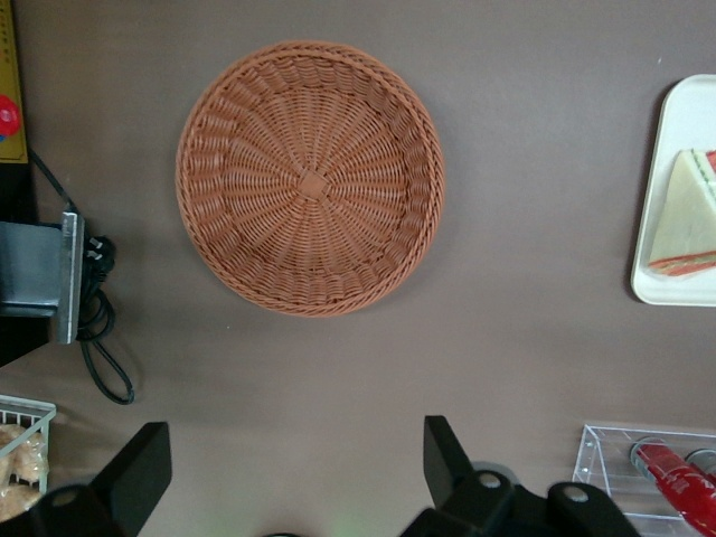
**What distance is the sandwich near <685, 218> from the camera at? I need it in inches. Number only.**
19.8

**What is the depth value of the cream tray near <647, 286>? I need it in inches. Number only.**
21.2

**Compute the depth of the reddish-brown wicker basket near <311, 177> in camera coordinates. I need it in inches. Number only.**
20.0

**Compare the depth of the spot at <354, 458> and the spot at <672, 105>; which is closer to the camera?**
spot at <672, 105>

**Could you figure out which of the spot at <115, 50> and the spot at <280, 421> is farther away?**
spot at <280, 421>

